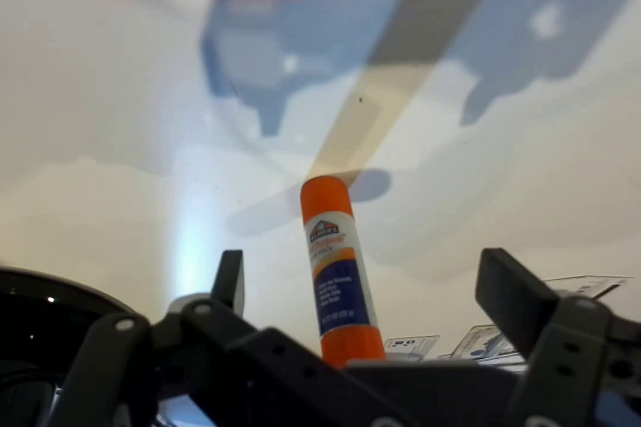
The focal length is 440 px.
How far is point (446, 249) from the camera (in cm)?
30.1
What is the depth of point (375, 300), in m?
0.353
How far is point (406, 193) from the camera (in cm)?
25.0
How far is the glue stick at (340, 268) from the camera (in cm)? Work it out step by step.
Actual size ≈ 2.5 cm
Opposite edges: (311, 274), (363, 265)
Apparent size = sqrt((363 - 311)^2 + (274 - 265)^2) = 53 px
Depth = focal length * actual size / apparent size = 440 * 2.5 / 53 = 20.8 cm
